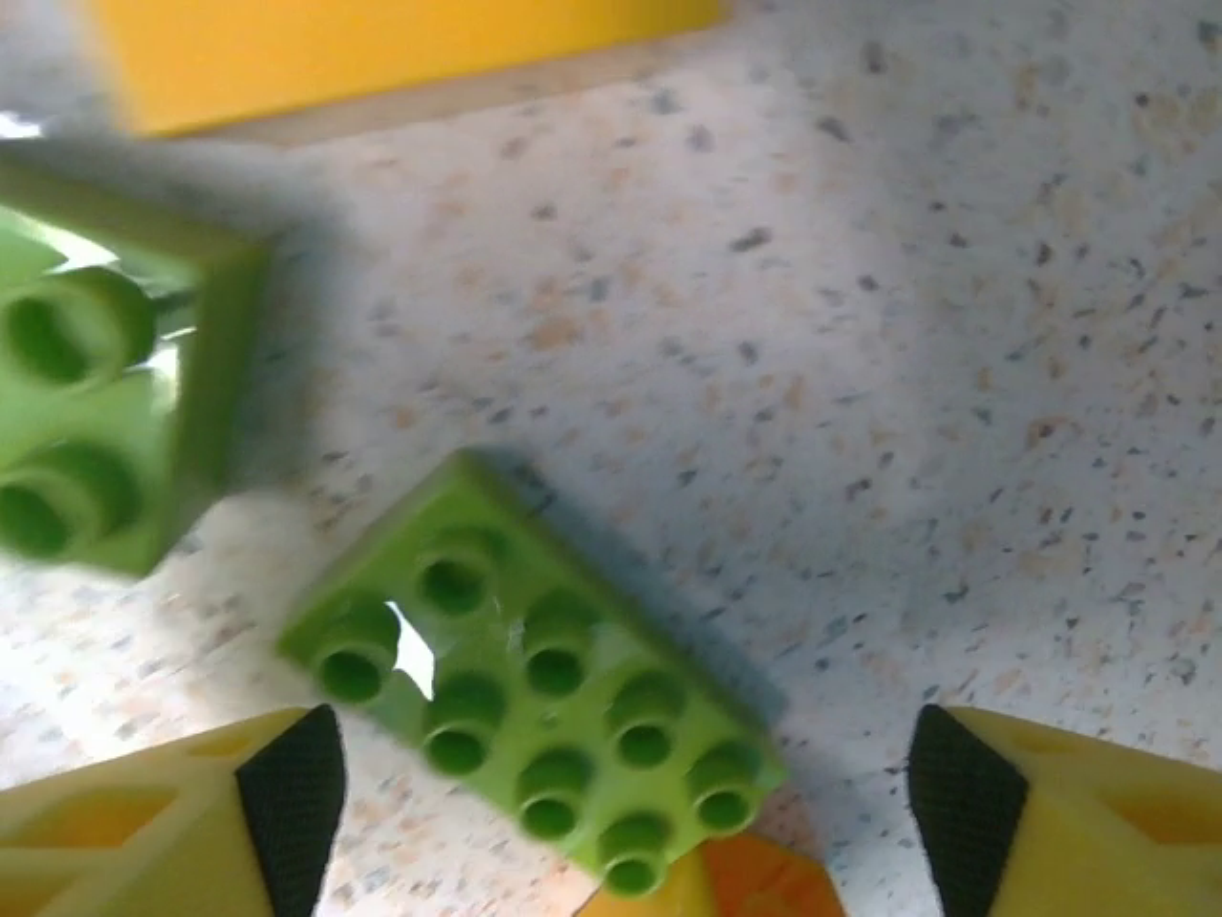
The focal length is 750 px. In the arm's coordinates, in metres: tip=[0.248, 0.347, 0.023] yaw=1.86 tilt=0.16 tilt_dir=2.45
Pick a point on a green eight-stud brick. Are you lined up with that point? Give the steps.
Green eight-stud brick: pixel (545, 698)
Spot straight below the gripper: (624, 743)
Gap right in the picture: about -0.009 m
Gap up in the picture: about 0.009 m
Picture right, in the arm's axes = (cos(yaw), sin(yaw)) = (cos(1.86), sin(1.86)) = (-0.285, 0.958)
Picture up, in the arm's axes = (-sin(yaw), cos(yaw)) = (-0.958, -0.285)
Move = gap right * picture right + gap up * picture up = -0.009 * (-0.285, 0.958) + 0.009 * (-0.958, -0.285) = (-0.006, -0.011) m
Goal = tip + move = (0.248, 0.347) + (-0.006, -0.011) = (0.242, 0.336) m
Length of the move = sqrt((-0.006)^2 + (-0.011)^2) = 0.013 m
Lined up (within 0.02 m)? 0.013 < 0.02, so yes
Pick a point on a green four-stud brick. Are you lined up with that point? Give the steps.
Green four-stud brick: pixel (96, 411)
Spot straight below the gripper: (624, 743)
Gap right in the picture: about -0.046 m
Gap up in the picture: about 0.047 m
Picture right, in the arm's axes = (cos(yaw), sin(yaw)) = (cos(1.86), sin(1.86)) = (-0.285, 0.958)
Picture up, in the arm's axes = (-sin(yaw), cos(yaw)) = (-0.958, -0.285)
Move = gap right * picture right + gap up * picture up = -0.046 * (-0.285, 0.958) + 0.047 * (-0.958, -0.285) = (-0.032, -0.057) m
Goal = tip + move = (0.248, 0.347) + (-0.032, -0.057) = (0.216, 0.290) m
Length of the move = sqrt((-0.032)^2 + (-0.057)^2) = 0.065 m
Lined up (within 0.02 m)? 0.065 >= 0.02, so no
